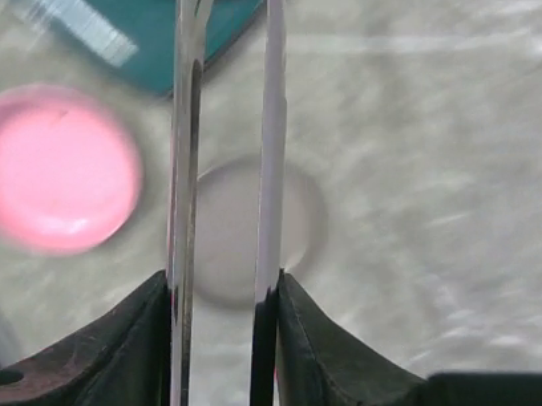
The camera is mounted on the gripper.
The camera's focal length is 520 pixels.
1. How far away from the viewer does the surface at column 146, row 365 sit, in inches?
About 4.3 inches
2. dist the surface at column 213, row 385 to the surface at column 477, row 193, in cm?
About 24.9 centimetres
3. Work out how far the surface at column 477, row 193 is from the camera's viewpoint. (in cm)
About 38.2 centimetres
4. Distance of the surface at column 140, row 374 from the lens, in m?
About 0.101 metres
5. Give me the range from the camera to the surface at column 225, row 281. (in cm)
About 37.1 centimetres
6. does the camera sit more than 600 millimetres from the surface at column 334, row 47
No
